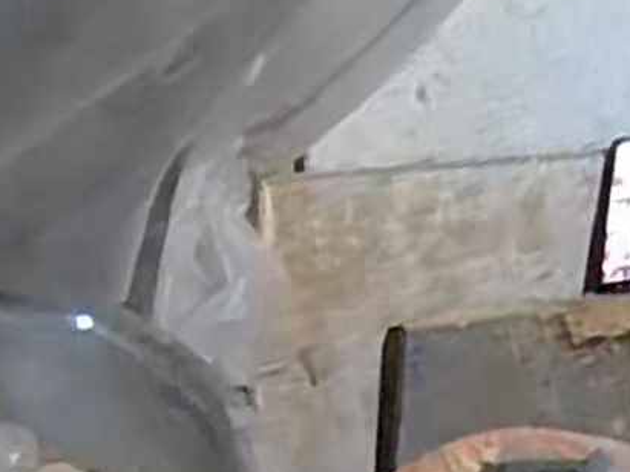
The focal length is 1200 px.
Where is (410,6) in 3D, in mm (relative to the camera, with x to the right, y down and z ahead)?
(78, -190, 1002)

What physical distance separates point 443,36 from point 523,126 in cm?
17.7

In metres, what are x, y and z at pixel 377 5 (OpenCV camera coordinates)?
(0.051, -0.190, 0.995)

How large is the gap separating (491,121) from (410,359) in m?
0.24

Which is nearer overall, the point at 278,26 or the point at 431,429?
the point at 278,26

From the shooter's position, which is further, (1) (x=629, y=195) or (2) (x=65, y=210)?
(1) (x=629, y=195)

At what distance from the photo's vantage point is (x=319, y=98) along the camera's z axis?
103.2 cm

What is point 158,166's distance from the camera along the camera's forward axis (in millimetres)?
1038

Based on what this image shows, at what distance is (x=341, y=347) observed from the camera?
1.16 m

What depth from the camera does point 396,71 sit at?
1.04 m

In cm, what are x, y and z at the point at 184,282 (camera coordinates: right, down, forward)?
(-11.5, 4.1, 105.0)

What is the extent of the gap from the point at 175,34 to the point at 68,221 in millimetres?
196

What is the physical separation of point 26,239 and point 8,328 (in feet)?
0.26

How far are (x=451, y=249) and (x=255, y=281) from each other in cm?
20.5

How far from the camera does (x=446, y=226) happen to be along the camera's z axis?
1.16 m

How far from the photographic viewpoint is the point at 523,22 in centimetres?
107.4

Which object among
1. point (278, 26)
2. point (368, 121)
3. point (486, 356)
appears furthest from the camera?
point (486, 356)

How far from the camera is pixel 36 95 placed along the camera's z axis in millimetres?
988

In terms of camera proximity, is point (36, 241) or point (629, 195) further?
point (629, 195)

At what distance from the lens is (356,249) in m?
1.15

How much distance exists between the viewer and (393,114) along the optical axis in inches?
43.41

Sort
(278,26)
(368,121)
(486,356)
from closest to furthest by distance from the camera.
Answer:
(278,26) < (368,121) < (486,356)

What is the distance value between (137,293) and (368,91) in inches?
10.49
